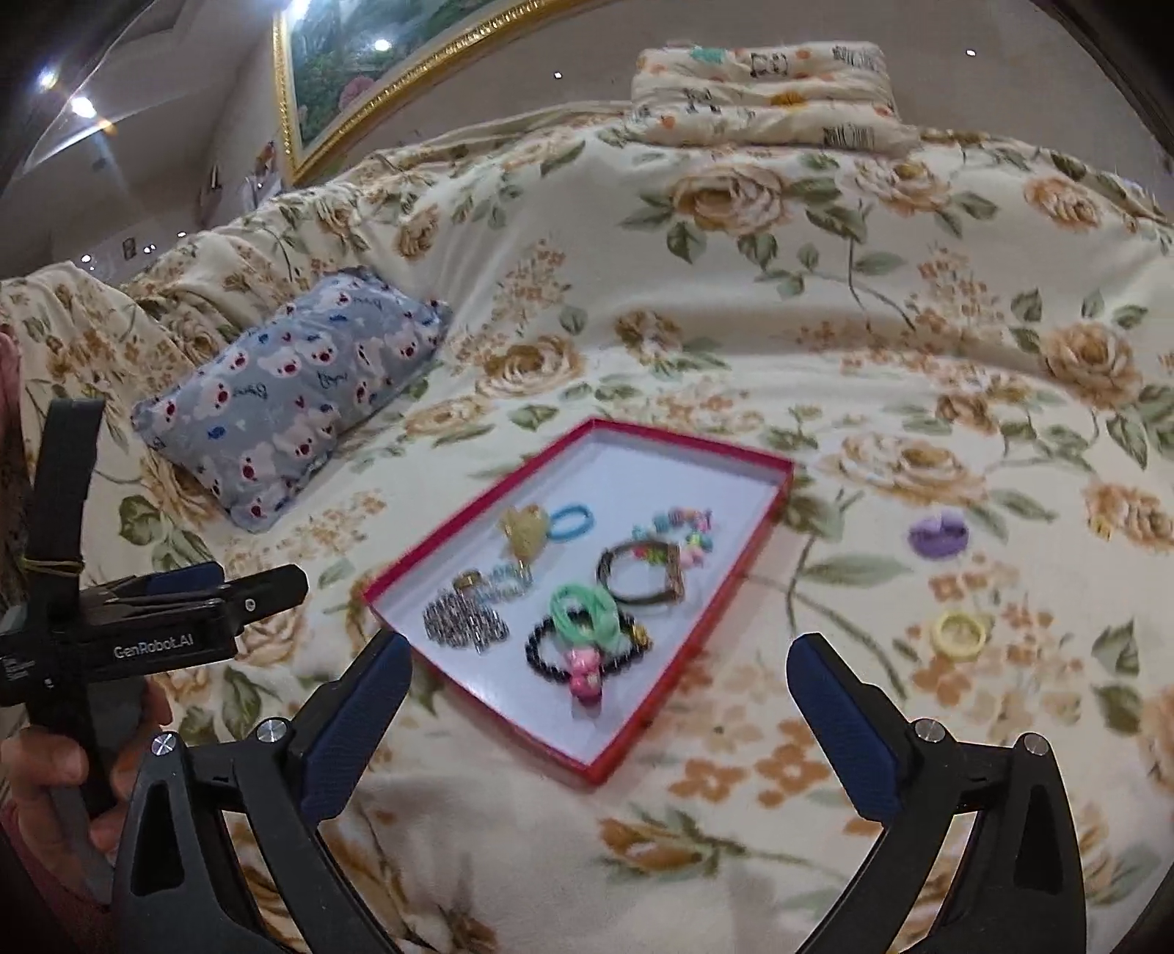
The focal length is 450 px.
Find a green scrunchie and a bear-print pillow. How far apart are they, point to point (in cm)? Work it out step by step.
Green scrunchie: pixel (605, 634), depth ≈ 24.8 cm
Bear-print pillow: pixel (263, 415), depth ≈ 52.5 cm
Gap in the image plane ≈ 53.6 cm
Depth gap = 52.5 - 24.8 = 27.7 cm
Distance = √(gap in the image plane² + depth gap²) = √(53.6² + 27.7²) = 60.3 cm
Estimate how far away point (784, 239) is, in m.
0.500
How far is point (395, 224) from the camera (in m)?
0.781
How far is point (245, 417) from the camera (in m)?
0.506
